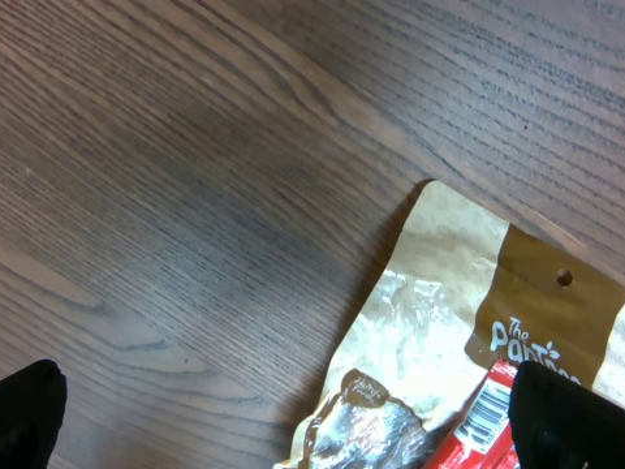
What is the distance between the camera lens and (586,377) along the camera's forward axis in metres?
0.20

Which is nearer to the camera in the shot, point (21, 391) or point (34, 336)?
point (21, 391)

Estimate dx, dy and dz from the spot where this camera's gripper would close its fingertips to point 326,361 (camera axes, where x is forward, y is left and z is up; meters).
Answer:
(0.133, -0.015, -0.034)

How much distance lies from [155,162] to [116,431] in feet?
0.56

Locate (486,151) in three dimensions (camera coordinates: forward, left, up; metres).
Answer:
(0.191, -0.076, 0.036)

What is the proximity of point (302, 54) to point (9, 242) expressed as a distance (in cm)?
18.1

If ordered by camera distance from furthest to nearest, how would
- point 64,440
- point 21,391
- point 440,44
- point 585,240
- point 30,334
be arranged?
point 64,440 → point 30,334 → point 585,240 → point 440,44 → point 21,391

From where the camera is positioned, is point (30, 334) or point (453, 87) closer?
point (453, 87)

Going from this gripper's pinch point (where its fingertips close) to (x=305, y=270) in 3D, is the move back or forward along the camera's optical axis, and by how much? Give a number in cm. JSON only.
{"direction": "forward", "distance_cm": 11.7}

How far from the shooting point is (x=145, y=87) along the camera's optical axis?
188 mm

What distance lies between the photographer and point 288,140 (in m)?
0.19

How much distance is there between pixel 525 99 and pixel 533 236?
6.2 cm

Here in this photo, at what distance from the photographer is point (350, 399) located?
0.22 m

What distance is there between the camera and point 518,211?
19.8cm

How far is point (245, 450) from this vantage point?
25.1 cm

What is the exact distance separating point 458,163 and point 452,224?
1.11 inches

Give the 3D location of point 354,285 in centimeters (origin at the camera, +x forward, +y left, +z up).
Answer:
(21.4, -2.1, -2.6)

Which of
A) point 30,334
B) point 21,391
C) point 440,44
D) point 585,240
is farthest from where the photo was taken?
point 30,334

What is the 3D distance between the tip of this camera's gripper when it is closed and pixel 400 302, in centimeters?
11.7

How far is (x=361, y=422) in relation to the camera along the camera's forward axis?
21.8 centimetres

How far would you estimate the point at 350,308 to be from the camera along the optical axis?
217 mm

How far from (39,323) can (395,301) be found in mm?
198

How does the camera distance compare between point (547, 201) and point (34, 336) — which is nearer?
point (547, 201)

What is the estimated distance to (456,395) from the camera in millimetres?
196

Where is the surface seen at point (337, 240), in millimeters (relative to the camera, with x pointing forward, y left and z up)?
(206, -12, -3)

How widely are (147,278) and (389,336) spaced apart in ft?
0.42

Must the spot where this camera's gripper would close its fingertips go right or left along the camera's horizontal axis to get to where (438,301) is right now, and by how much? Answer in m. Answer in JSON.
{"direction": "right", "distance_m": 0.065}
